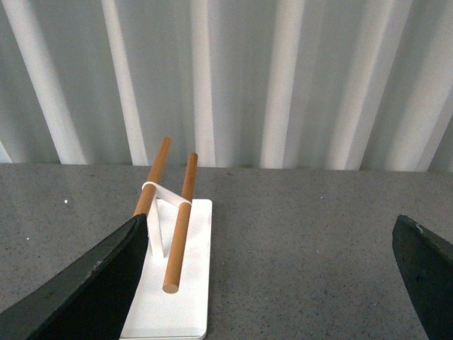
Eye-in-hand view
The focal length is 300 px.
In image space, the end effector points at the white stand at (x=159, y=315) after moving down.
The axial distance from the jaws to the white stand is 15 cm.
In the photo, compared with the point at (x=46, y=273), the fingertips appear higher.
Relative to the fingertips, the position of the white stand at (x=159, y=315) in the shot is lower.
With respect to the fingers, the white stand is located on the left.
